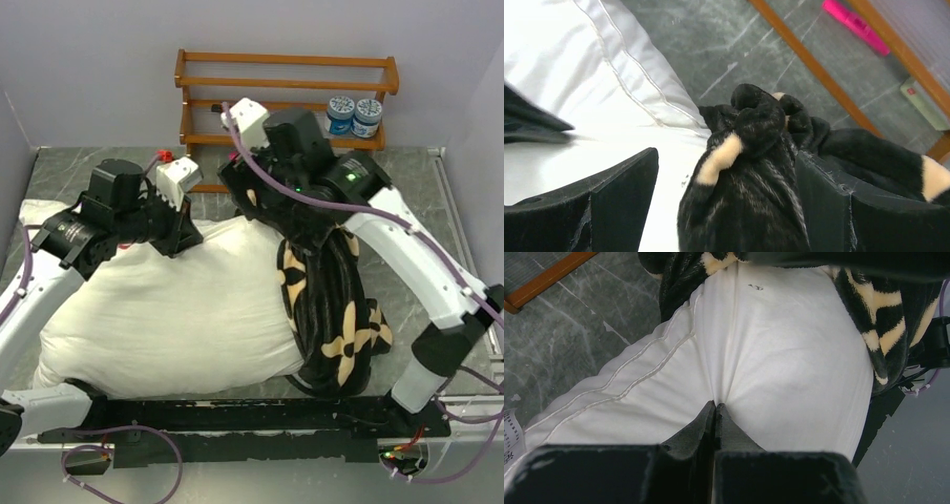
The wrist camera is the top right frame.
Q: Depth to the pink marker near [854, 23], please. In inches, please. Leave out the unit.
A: 19.2
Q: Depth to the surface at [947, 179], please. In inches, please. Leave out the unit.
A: 8.7
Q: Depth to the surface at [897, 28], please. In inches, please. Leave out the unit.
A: 14.3
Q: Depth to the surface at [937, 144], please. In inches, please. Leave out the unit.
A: 20.1
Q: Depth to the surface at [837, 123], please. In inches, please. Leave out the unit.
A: 19.8
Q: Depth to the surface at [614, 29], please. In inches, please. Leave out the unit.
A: 10.2
